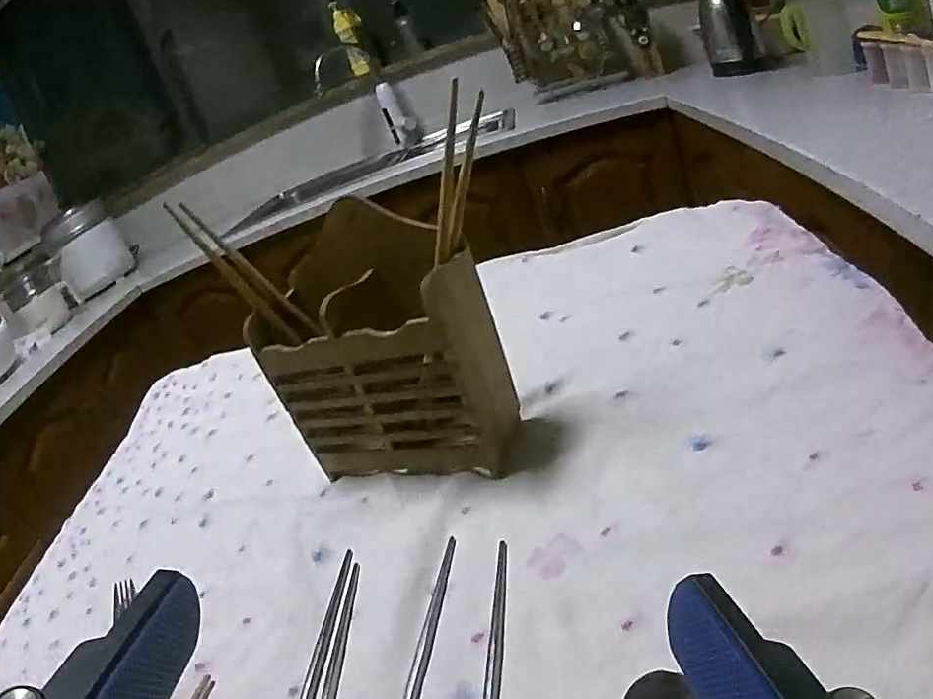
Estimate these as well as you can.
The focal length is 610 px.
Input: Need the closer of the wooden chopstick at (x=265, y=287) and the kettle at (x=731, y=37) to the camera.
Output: The wooden chopstick is closer.
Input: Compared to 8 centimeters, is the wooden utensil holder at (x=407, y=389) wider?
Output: yep
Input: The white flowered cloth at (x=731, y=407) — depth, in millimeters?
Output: Roughly 350 millimeters from the viewpoint.
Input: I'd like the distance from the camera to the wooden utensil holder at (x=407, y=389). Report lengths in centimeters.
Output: Somewhere near 37.6 centimeters.
